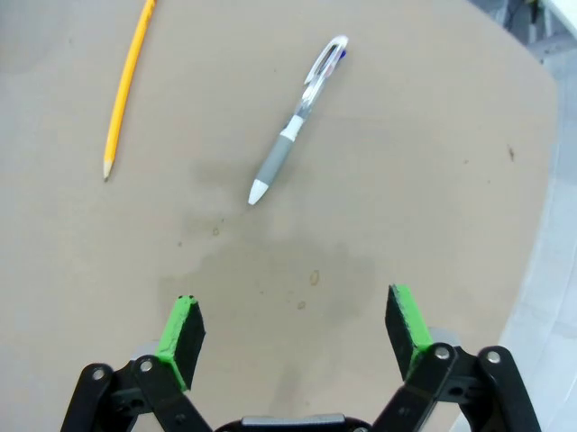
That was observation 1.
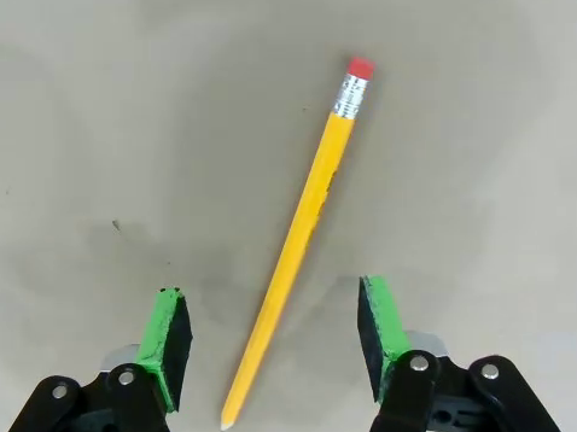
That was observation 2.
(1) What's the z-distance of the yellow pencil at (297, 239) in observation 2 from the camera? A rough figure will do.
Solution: 143mm
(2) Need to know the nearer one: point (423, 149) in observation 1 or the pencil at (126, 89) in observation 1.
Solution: the pencil at (126, 89) in observation 1
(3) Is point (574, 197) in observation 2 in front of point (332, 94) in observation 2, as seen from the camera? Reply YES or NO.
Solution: NO
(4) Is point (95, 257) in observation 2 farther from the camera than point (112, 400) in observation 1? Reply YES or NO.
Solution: YES
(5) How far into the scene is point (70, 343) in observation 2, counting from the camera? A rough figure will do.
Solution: 171mm
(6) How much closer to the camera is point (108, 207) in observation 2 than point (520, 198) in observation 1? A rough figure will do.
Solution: 130mm
